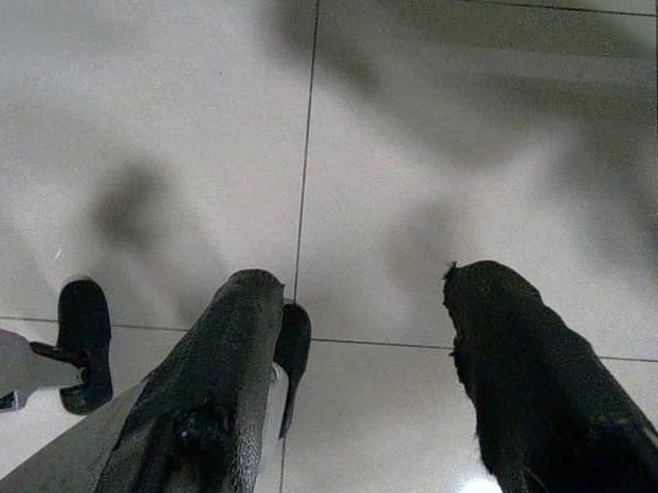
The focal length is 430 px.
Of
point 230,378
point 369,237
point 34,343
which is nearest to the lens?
point 230,378

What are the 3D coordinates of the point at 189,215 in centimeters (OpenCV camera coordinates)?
(-21.1, -4.7, 65.1)

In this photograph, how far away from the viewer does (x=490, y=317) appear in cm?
8.2

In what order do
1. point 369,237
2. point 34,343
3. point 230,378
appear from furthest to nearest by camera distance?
1. point 369,237
2. point 34,343
3. point 230,378

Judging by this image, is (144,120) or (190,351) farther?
(144,120)

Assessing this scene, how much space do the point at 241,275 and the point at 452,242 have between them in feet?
1.950

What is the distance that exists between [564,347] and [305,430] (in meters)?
0.623

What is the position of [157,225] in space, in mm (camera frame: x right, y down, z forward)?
(-260, -31, 649)

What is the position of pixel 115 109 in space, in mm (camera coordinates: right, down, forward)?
(-333, -214, 666)

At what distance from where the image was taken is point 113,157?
0.658 metres

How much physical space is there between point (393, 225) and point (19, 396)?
1.654 feet

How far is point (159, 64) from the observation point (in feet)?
2.212

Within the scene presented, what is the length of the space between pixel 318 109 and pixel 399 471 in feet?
1.826

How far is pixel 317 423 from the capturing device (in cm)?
63.3

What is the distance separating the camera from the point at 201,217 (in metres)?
0.651

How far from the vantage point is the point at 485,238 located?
2.152 feet

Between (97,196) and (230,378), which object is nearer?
(230,378)

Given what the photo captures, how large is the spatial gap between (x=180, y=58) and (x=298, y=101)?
0.661 feet

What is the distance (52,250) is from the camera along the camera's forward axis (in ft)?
2.118

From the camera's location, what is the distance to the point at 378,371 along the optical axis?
25.12 inches

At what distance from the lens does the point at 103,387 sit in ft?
1.969

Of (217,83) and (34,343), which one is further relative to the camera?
(217,83)

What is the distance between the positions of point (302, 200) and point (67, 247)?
1.181ft
